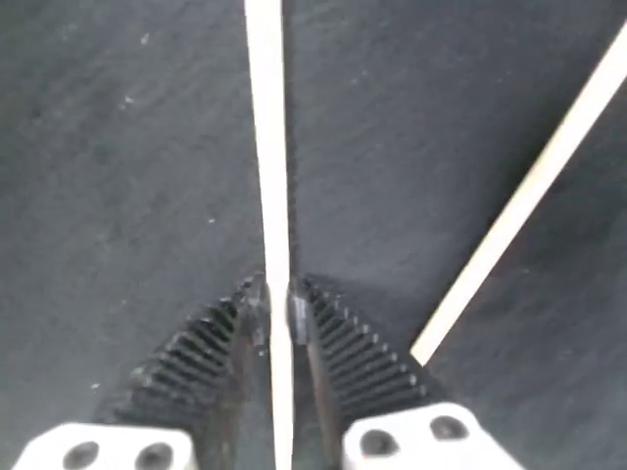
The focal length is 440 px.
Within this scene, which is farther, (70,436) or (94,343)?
(94,343)

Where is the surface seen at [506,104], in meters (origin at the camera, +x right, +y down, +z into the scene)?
(0.045, -0.032, 0.107)

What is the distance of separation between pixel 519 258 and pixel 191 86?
0.097 m

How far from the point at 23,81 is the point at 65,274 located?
48 mm

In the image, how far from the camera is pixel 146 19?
3.77 inches

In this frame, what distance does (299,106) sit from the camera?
0.343ft

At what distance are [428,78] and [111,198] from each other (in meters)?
0.082

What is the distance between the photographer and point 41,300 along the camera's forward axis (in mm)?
119

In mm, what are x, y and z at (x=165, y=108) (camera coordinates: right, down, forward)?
(-37, -30, 103)

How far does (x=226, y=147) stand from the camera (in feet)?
0.352

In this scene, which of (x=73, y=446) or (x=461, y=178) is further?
(x=461, y=178)

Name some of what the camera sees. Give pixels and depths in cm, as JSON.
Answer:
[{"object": "loose chopstick", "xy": [266, 147], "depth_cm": 10.8}]

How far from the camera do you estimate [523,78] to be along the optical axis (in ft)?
0.345

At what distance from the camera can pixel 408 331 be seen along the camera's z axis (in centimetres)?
13.2

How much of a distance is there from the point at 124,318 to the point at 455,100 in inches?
4.10

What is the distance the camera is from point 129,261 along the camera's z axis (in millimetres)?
117

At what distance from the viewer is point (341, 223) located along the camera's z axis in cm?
11.7
